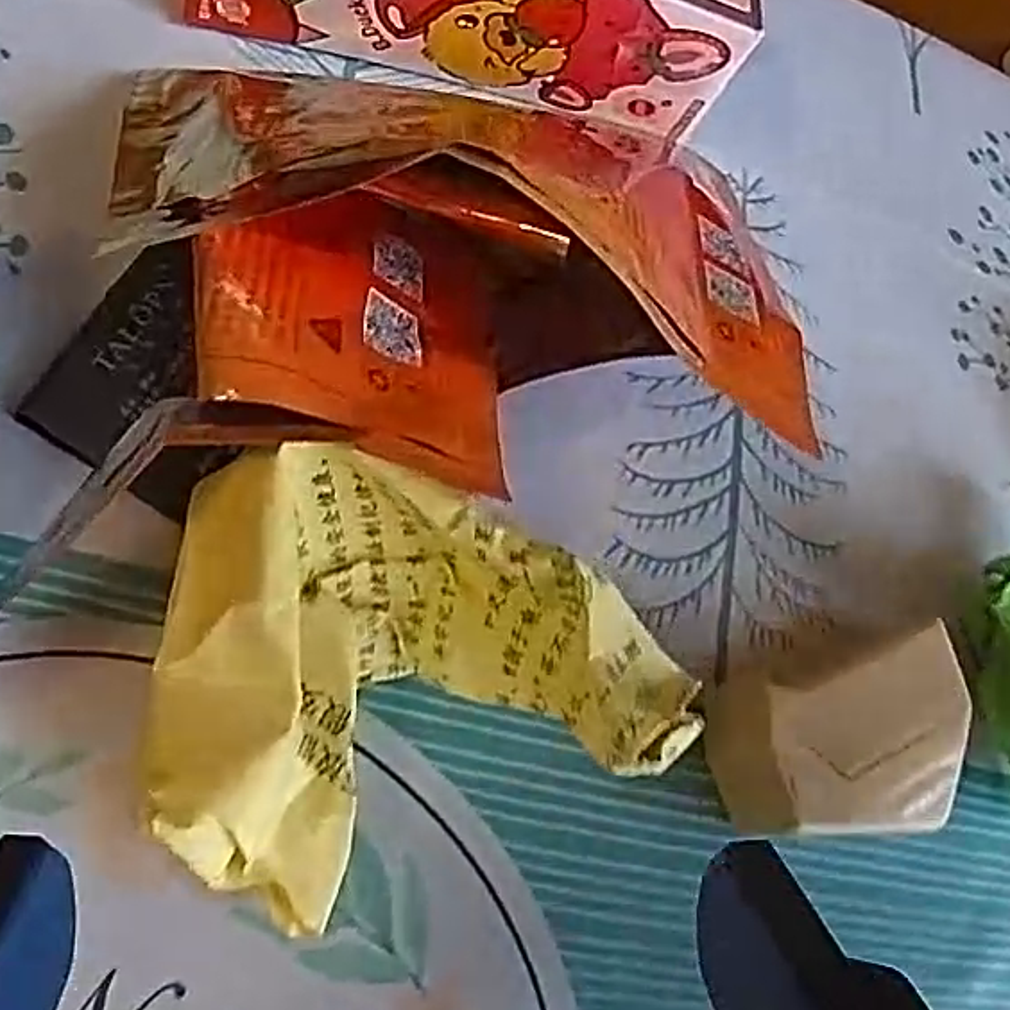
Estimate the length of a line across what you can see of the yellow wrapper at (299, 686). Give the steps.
True span: about 8.2 cm
Opposite edges: (144, 759), (574, 557)
Span in the image = sqrt((574 - 144)^2 + (759 - 557)^2) = 475 px
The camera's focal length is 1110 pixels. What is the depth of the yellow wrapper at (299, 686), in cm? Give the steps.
Depth = focal length * true span / span in the image = 1110 * 8.2 / 475 = 19.2 cm
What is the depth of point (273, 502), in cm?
18.5
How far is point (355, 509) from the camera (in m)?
0.186
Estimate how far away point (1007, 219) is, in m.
0.297
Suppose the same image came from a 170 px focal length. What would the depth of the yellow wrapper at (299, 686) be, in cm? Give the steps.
Depth = focal length * true span / span in the image = 170 * 8.2 / 475 = 2.9 cm
